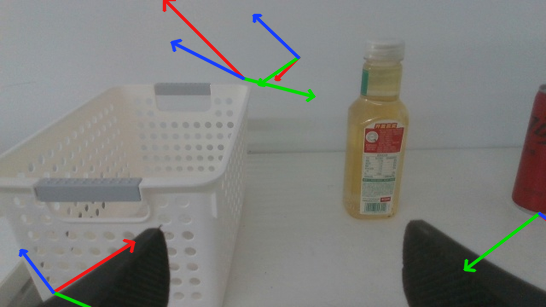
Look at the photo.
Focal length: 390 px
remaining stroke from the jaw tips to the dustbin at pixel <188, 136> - 395 mm
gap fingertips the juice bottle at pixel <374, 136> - 312 mm
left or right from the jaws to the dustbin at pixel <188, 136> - Left
